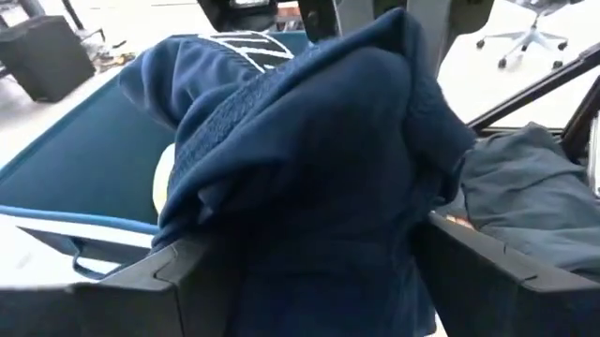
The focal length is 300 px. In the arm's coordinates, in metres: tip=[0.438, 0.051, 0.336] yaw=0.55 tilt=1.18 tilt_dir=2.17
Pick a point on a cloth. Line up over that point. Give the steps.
Cloth: pixel (319, 187)
Spot straight below the gripper: (330, 223)
Offset right in the picture ~ -0.002 m
Offset up in the picture ~ -0.007 m (measured parallel to the ground, though from here the point appears above the landing spot)
Picture right, in the arm's axes = (cos(yaw), sin(yaw)) = (cos(0.55), sin(0.55)) = (0.853, 0.523)
Picture up, in the arm's axes = (-sin(yaw), cos(yaw)) = (-0.523, 0.853)
Move = offset right * picture right + offset up * picture up = -0.002 * (0.853, 0.523) + (-0.007) * (-0.523, 0.853) = (0.002, -0.007) m
Goal = tip + move = (0.438, 0.051) + (0.002, -0.007) = (0.440, 0.044) m
Length of the move = sqrt(0.002**2 + (-0.007)**2) = 0.007 m
Lined up to begin with (within 0.02 m)? 0.007 < 0.02, so yes
